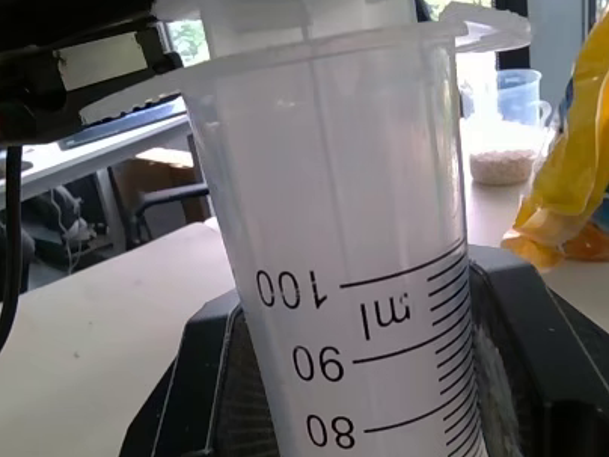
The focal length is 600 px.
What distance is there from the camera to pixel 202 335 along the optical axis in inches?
3.01

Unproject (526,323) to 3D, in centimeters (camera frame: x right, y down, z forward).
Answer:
(2.6, 1.1, 6.8)

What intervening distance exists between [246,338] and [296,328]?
11mm

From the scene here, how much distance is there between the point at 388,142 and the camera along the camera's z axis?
6.7cm

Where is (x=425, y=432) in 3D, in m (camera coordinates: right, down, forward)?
(0.016, 0.027, 0.077)

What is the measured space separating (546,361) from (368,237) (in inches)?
0.92

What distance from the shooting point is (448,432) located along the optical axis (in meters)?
0.079

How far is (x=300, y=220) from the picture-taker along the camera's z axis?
6.9cm

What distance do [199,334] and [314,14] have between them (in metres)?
0.041

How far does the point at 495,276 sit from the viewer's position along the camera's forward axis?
76 millimetres

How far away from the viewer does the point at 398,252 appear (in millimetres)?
69

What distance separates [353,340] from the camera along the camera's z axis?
0.071 m

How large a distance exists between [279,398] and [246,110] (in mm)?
37

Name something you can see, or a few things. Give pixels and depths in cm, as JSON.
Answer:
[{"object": "syringe", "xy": [359, 311], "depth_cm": 7.0}]

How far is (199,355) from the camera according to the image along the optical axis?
73 millimetres
